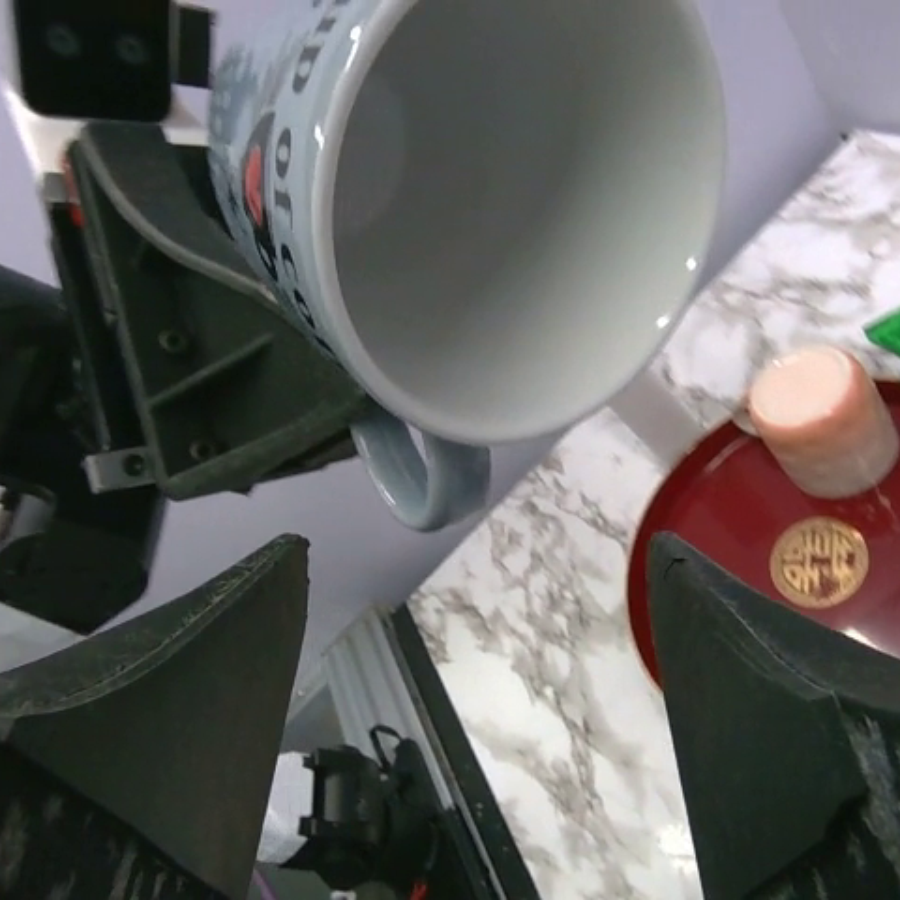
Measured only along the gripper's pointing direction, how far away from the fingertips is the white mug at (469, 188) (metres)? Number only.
0.051

